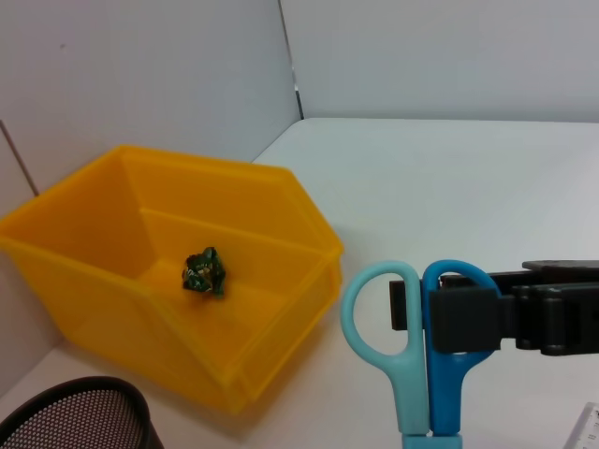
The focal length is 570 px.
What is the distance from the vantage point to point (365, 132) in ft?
2.25

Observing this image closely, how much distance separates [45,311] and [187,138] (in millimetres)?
216

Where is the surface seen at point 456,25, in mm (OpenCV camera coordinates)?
(173, -214, 610)

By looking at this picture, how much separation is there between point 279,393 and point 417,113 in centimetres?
42.5

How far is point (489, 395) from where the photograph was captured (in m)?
0.35

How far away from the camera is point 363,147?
0.66m

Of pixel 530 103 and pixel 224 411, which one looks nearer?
pixel 224 411

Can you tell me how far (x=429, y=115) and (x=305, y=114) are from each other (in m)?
0.17

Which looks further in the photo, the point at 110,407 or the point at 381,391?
the point at 381,391

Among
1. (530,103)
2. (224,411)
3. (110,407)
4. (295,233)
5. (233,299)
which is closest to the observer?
(110,407)

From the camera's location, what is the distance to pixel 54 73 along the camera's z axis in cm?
44.0

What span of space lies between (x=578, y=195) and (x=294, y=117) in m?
0.37

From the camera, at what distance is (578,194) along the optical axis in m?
0.50

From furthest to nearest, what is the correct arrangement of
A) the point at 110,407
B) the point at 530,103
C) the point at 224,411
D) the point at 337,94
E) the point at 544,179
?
the point at 337,94 → the point at 530,103 → the point at 544,179 → the point at 224,411 → the point at 110,407

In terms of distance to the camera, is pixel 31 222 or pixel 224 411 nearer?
pixel 224 411

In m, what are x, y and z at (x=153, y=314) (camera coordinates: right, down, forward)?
(-0.078, 0.049, 0.320)

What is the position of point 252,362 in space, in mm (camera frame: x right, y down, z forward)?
(-24, 81, 340)

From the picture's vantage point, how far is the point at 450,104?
665mm

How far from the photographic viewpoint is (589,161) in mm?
541

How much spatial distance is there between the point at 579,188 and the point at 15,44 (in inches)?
18.58

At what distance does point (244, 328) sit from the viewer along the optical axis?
444mm

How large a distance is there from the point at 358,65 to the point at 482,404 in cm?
45.5

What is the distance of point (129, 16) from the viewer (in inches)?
19.48
